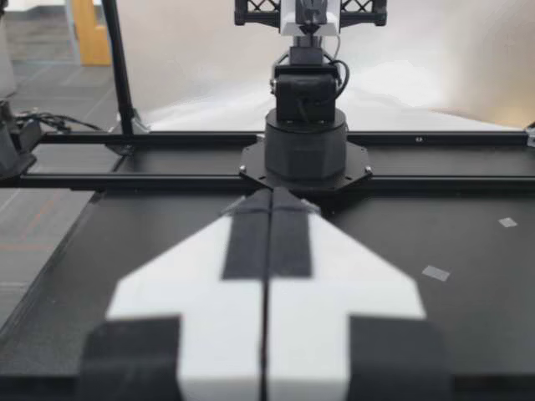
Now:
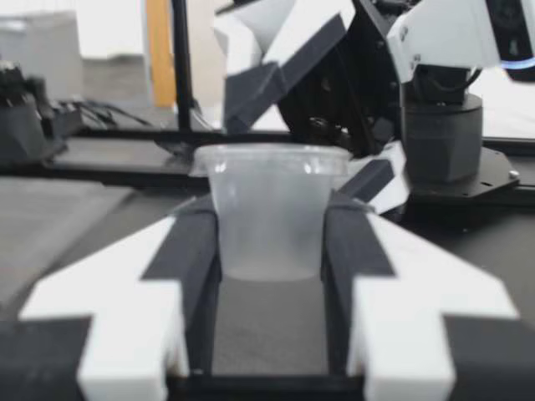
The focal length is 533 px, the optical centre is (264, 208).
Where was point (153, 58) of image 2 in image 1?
[76, 14]
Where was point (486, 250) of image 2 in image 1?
[344, 227]
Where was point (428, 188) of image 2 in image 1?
[307, 185]
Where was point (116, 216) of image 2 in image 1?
[88, 218]
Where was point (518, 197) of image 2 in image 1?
[372, 184]
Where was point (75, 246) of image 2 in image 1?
[64, 245]
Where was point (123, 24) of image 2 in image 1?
out of view
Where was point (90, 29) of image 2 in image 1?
out of view
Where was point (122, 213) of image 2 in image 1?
[92, 215]
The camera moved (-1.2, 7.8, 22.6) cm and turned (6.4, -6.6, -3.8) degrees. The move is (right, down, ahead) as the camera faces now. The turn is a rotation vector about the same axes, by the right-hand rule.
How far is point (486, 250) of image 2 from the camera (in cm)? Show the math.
Match in image 1: (344, 227)
Lens distortion: small
With the camera's turn undone = (344, 227) rotated by (-6.4, 6.6, 3.8) degrees = (406, 296)
Disparity in x = 406 - 486 = -80 px
Pixels from centre = 406 - 264 = 142 px
Depth = (focal length * move right - pixels from centre * move ahead) / disparity = (533 * (-1.2) - 142 * 22.6) / (-80) = (-639.6 - 3209.2) / (-80) = -3848.8 / (-80) = 48.1 cm
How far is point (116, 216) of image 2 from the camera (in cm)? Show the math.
Match in image 1: (88, 218)
Lens distortion: small
With the camera's turn undone = (88, 218) rotated by (-6.4, 6.6, 3.8) degrees = (151, 267)
Disparity in y = 267 - 216 = 51 px
Pixels from centre = 267 - 208 = 59 px
Depth = (focal length * move down - pixels from centre * move ahead) / disparity = (533 * 7.8 - 59 * 22.6) / 51 = (4157.4 - 1333.4) / 51 = 2824 / 51 = 55.4 cm
